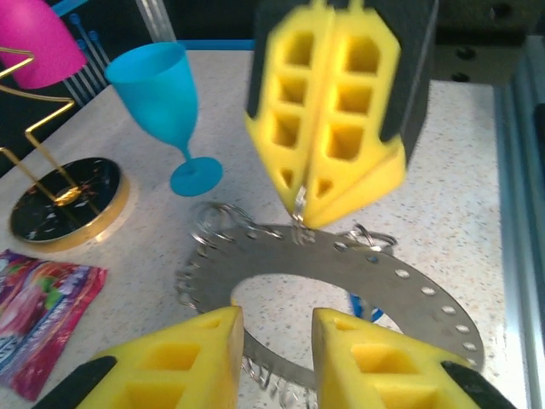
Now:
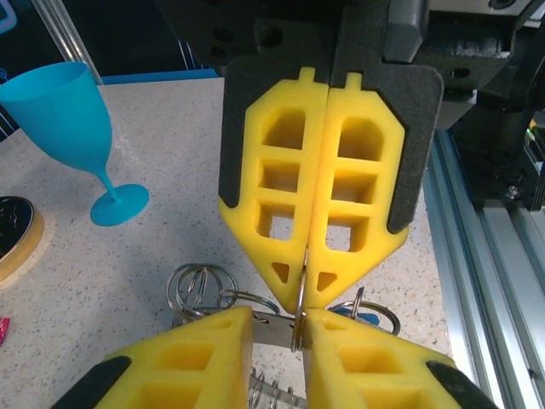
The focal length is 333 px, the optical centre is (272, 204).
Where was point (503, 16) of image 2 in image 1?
moved
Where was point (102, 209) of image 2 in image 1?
[180, 178]
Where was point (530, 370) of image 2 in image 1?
out of view
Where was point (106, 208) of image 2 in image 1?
[184, 178]
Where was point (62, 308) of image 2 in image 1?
[147, 266]
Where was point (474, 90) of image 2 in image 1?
moved
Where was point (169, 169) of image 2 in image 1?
[242, 145]
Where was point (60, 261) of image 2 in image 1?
[144, 223]
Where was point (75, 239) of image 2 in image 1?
[157, 204]
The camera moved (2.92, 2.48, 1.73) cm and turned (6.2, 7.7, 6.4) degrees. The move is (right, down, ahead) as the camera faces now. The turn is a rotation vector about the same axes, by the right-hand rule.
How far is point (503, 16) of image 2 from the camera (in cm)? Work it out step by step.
Match in image 1: it moved, so can't triangulate
Estimated depth ≈ 8.8 cm
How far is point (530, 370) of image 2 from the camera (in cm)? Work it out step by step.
Match in image 1: out of view, so can't triangulate
Estimated depth ≈ 23.1 cm
